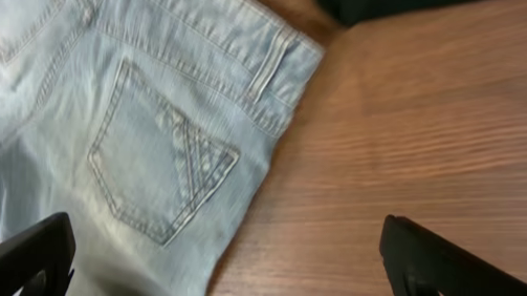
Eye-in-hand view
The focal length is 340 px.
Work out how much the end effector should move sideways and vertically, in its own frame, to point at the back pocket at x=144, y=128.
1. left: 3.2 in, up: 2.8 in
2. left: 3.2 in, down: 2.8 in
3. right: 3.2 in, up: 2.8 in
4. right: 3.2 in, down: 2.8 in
2
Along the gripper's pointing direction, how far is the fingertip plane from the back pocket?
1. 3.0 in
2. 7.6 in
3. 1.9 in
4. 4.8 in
2
